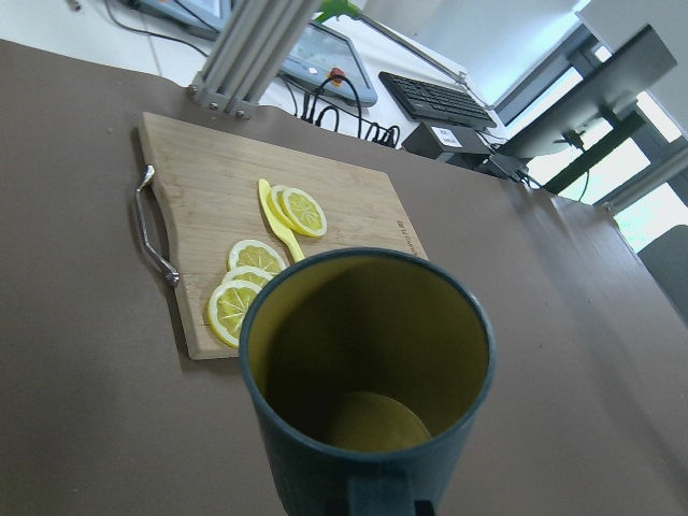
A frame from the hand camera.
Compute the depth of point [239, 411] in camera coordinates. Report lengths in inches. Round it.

14

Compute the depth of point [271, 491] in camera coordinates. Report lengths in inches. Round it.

14

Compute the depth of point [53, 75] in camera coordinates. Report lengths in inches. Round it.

17

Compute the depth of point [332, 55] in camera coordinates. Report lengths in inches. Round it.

40

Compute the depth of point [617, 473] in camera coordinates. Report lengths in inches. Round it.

25

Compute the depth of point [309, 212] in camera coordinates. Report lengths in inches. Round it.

20

